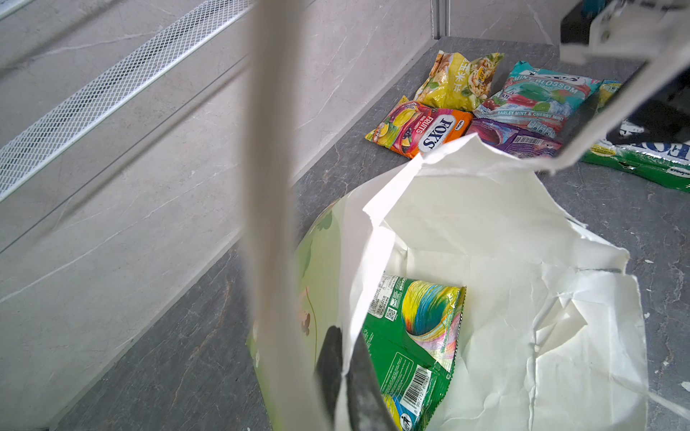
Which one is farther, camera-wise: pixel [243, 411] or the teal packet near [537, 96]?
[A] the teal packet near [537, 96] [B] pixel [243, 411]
A
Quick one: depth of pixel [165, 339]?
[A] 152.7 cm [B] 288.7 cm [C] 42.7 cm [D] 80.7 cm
C
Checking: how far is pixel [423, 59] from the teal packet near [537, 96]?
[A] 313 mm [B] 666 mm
A
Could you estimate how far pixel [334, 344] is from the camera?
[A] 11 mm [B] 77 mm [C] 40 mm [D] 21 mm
B
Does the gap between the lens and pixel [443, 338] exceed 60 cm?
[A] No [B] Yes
A
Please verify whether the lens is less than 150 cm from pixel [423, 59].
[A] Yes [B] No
A
